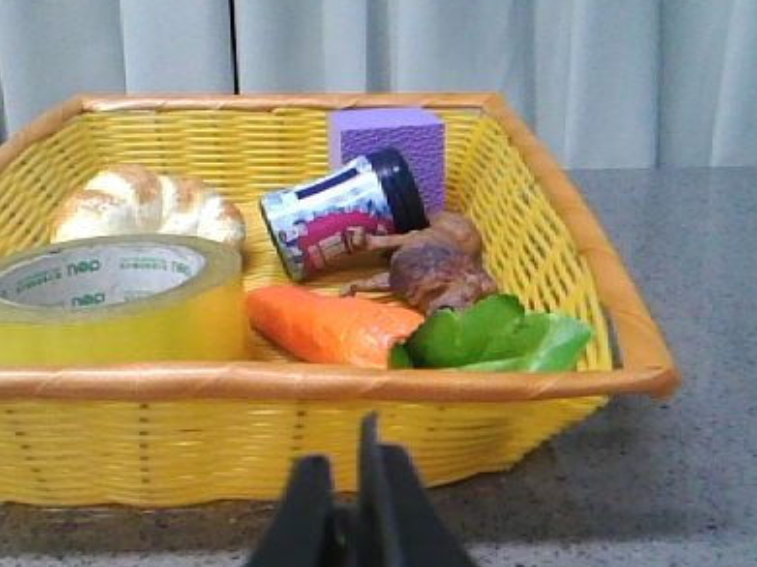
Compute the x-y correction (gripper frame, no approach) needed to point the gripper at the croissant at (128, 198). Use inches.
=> The gripper should go 4.5 in left and 2.8 in down.
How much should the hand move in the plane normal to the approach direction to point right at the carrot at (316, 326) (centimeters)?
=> To center the carrot at (316, 326) on the tool axis, the gripper moves 1.2 cm left and 8.4 cm down.
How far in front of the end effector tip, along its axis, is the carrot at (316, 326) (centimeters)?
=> 24.5 cm along the approach axis.
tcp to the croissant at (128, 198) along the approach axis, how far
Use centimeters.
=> Approx. 38.0 cm.
